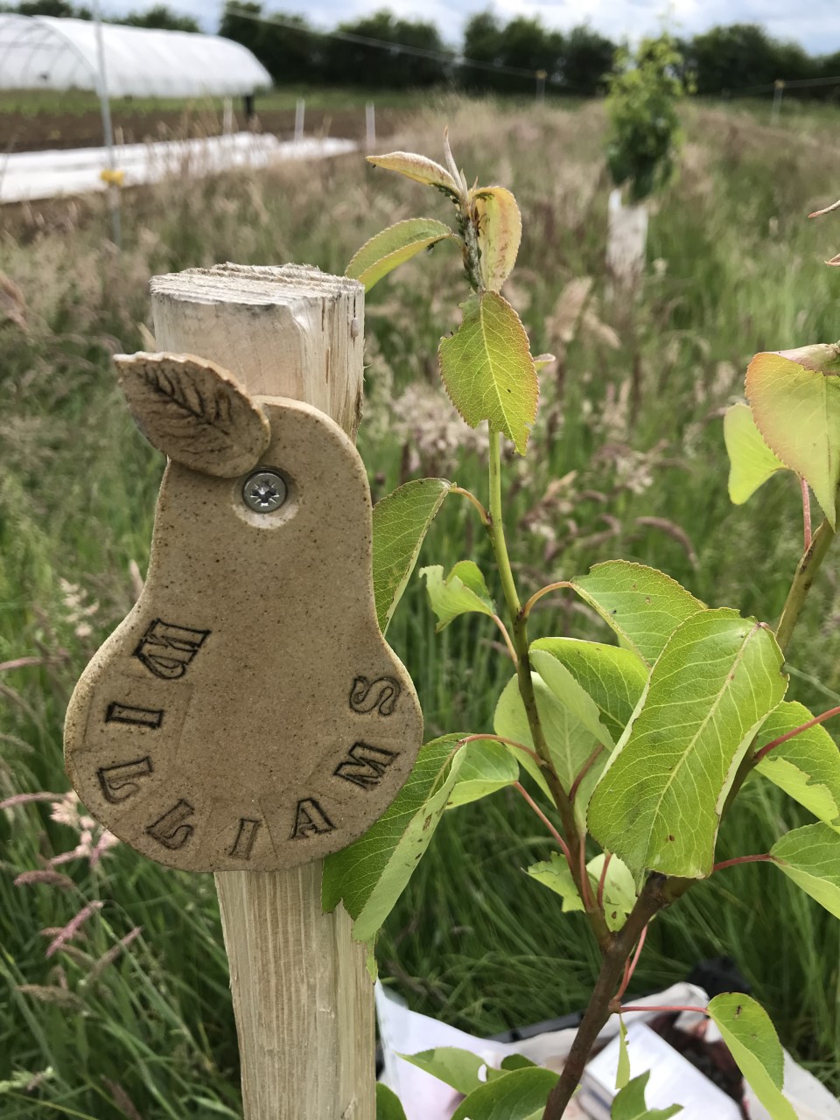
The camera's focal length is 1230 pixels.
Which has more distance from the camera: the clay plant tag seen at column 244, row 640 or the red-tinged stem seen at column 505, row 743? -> The red-tinged stem
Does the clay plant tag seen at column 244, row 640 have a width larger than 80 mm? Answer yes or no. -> No
